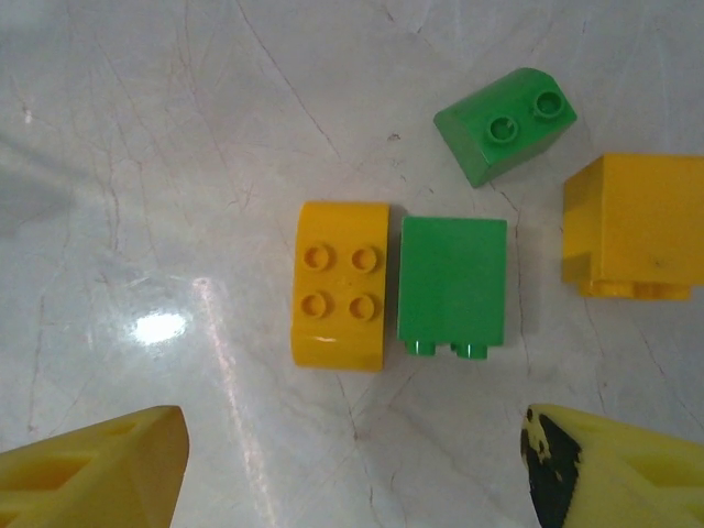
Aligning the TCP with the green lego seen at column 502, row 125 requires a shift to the right.
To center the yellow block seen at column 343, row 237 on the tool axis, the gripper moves 0.3 centimeters left and 1.6 centimeters up.
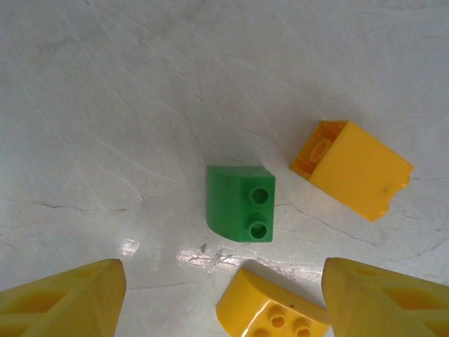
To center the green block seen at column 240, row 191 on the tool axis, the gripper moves 0.8 centimeters right and 0.9 centimeters up.
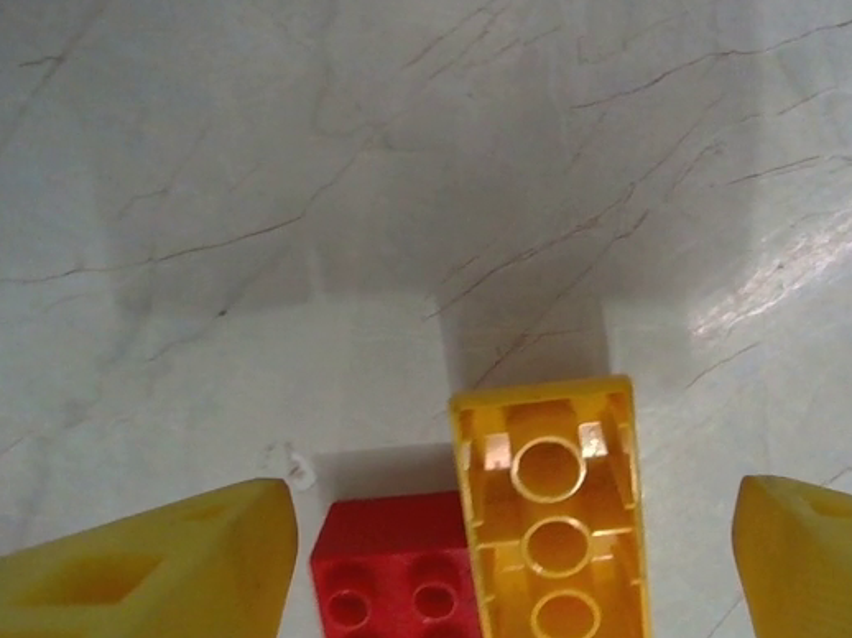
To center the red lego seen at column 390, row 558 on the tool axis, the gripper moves 2.3 centimeters left and 3.2 centimeters down.
